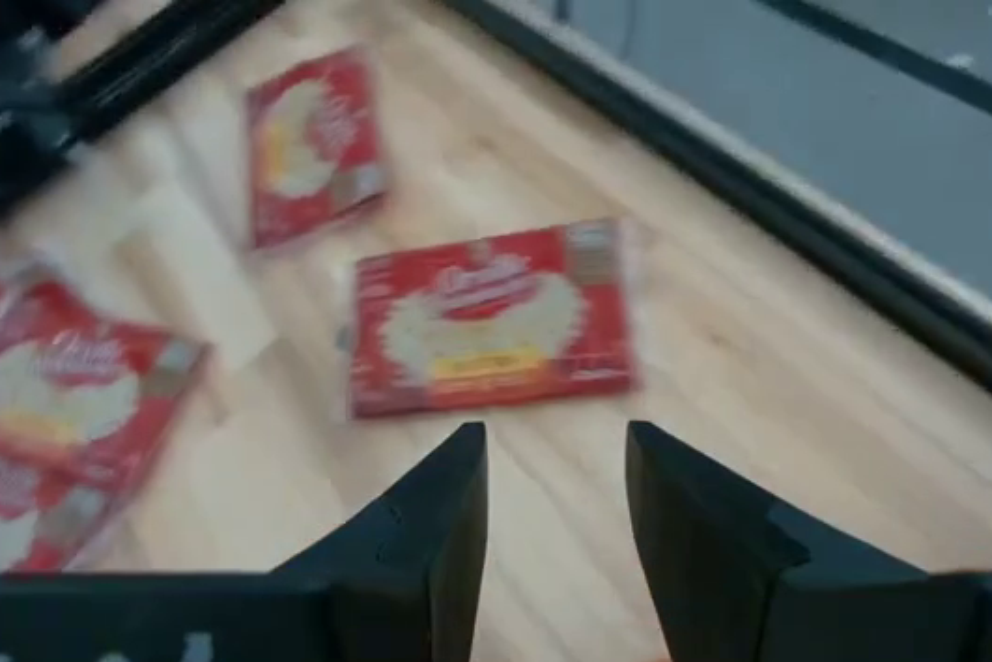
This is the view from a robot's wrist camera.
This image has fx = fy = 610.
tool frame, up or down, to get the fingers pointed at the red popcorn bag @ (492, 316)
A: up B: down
B
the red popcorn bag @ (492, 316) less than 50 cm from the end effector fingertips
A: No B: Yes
B
